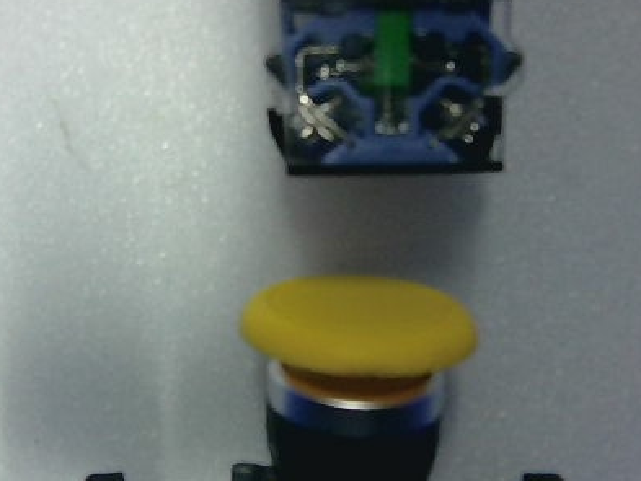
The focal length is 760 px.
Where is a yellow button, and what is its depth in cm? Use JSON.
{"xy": [372, 326], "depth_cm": 12.1}
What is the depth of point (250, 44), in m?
0.137
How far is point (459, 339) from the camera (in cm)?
12.2
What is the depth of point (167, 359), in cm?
14.9
